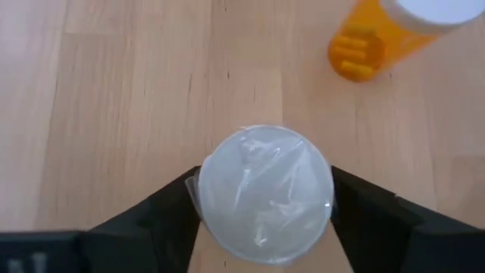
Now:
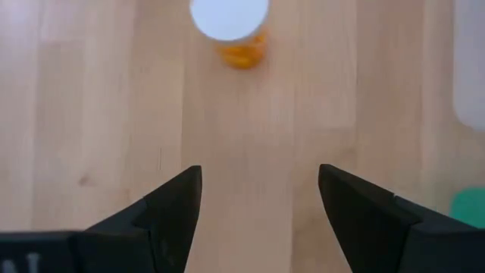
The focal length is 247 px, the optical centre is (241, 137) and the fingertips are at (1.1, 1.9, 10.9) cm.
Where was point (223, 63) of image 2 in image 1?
[333, 72]
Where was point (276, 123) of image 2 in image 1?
[407, 149]
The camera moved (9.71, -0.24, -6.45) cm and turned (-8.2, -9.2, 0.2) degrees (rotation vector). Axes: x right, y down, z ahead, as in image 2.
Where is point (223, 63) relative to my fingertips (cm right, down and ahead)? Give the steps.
In image 1: (333, 72)
Lens distortion: small
With the camera's turn undone = (333, 72) rotated by (8.2, 9.2, -0.2) degrees = (388, 25)
Shift in x = 388 - 223 = 165 px
Pixels from centre = 388 - 241 = 147 px
Depth = (focal length × move right - pixels from centre × move ahead) / shift = (247 × 9.71 - 147 × (-6.45)) / 165 = (2398.37 - (-948.15)) / 165 = 3346.52 / 165 = 20.3 cm
Right of the camera = (x - centre x) × depth / focal length = (223 - 241) × 20.3 / 247 = -1.5 cm
Down from the camera = (y - centre y) × depth / focal length = (63 - 137) × 20.3 / 247 = -6.1 cm
From the fingertips = (right, down, depth) - fingertips = (-1.5, -6.1, 20.3) - (1.1, 1.9, 10.9) = (-2.6, -8.0, 9.4) cm
Is that point where the fingertips would close? no
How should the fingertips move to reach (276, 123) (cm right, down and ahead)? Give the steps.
In image 1: (407, 149)
Lens distortion: small
With the camera's turn undone = (407, 149) rotated by (8.2, 9.2, -0.2) degrees = (473, 112)
Shift in x = 473 - 276 = 197 px
Pixels from centre = 473 - 241 = 232 px
Depth = (focal length × move right - pixels from centre × move ahead) / shift = (247 × 9.71 - 232 × (-6.45)) / 197 = (2398.37 - (-1496.4)) / 197 = 3894.77 / 197 = 19.8 cm
Right of the camera = (x - centre x) × depth / focal length = (276 - 241) × 19.8 / 247 = 2.8 cm
Down from the camera = (y - centre y) × depth / focal length = (123 - 137) × 19.8 / 247 = -1.1 cm
From the fingertips = (right, down, depth) - fingertips = (2.8, -1.1, 19.8) - (1.1, 1.9, 10.9) = (1.7, -3.0, 8.9) cm
Is that point where the fingertips would close? no
